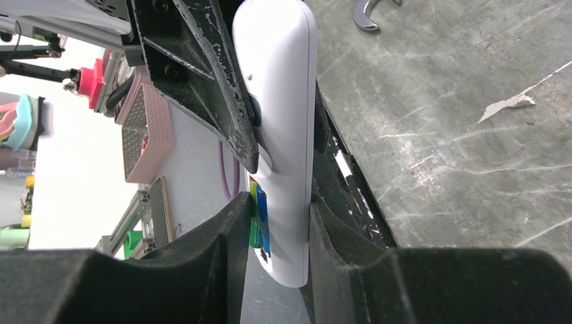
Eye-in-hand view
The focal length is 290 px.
Question: Please tell me the depth of the wrench @ [360, 13] as seen from the camera. [centimetres]
Answer: 29.0

Question: How far from the tips of my gripper is the green battery @ [255, 219] in centimetres?
Answer: 1.7

Question: Euclidean distance, fingertips → the blue battery @ [261, 195] in centimetres?
Answer: 2.1

Question: From the jaws, how far left or right is the wrench @ [360, 13] in centimetres?
Answer: right 7.4

